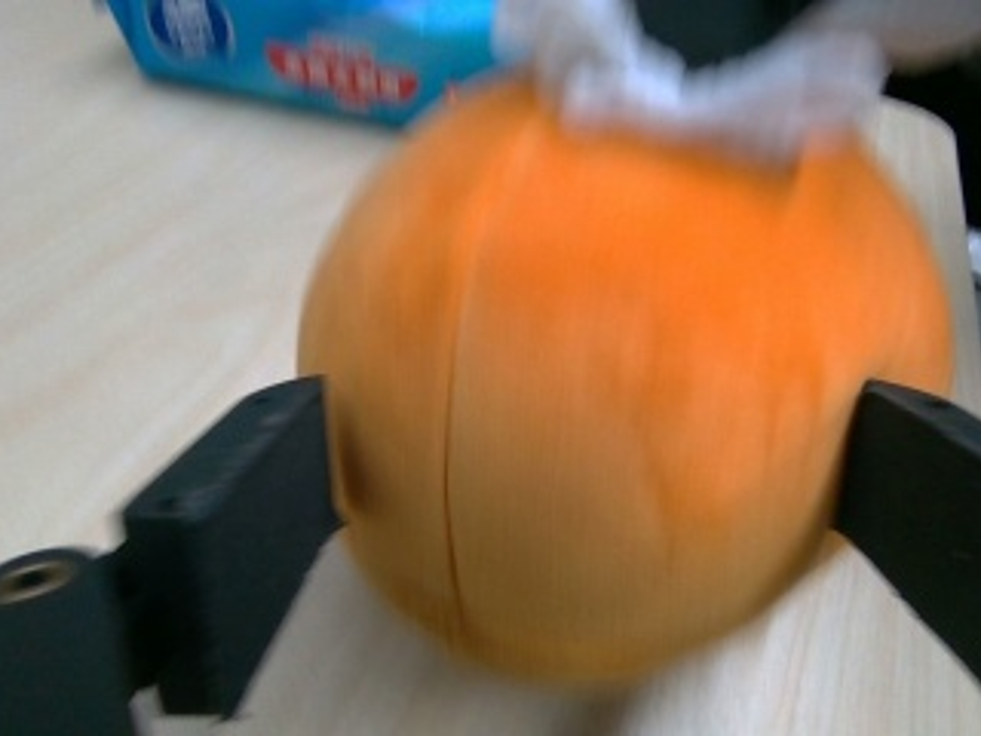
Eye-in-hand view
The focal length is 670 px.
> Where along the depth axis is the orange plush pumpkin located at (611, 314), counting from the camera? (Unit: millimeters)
73 millimeters
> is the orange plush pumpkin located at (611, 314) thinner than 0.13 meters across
Yes
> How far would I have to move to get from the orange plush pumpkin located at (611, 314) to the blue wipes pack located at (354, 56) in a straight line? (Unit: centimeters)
22.8 centimeters
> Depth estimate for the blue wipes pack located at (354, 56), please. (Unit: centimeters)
25.6 centimeters
